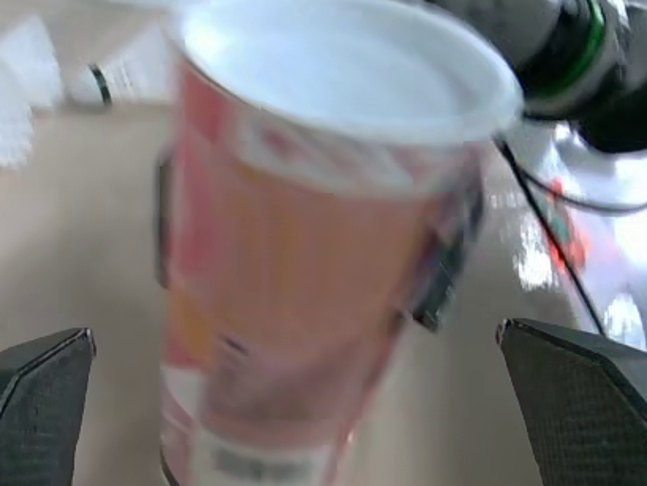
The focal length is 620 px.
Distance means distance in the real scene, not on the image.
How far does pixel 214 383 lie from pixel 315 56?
0.08 meters

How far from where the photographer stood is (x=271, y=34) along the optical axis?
138 mm

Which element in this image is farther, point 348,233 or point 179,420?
point 179,420

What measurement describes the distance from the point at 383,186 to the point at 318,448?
83 mm

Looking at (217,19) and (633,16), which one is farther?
(633,16)

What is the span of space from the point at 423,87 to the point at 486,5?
19.7cm

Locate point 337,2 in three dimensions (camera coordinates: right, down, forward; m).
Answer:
(0.003, -0.058, 0.155)

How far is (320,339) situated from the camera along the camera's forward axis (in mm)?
136

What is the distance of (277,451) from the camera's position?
6.24 inches

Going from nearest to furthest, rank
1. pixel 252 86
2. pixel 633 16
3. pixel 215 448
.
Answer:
1. pixel 252 86
2. pixel 215 448
3. pixel 633 16

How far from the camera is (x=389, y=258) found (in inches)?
5.00

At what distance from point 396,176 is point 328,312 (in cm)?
3.4

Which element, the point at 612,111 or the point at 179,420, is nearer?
the point at 179,420

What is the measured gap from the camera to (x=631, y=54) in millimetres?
348

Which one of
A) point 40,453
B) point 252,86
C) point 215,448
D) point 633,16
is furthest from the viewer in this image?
point 633,16

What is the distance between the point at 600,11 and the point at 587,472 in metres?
0.32

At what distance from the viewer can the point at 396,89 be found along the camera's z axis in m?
0.13

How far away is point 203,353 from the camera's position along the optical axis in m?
0.15

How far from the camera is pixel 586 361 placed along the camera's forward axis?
81mm

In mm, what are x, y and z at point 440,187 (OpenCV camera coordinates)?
(22, -10, 121)

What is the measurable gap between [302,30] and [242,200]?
0.05 m

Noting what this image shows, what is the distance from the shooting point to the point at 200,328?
14.2 cm

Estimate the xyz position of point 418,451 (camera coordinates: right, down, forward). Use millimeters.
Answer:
(35, 77, 227)
